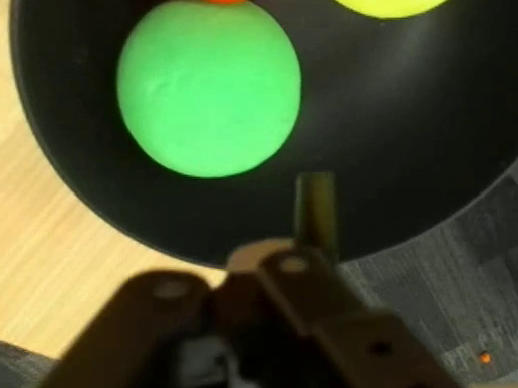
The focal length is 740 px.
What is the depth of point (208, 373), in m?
0.11
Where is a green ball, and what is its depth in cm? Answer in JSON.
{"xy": [209, 67], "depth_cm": 21.3}
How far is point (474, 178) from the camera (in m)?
0.26
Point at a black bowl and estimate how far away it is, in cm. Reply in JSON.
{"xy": [432, 89], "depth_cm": 27.6}
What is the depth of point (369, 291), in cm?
179.2
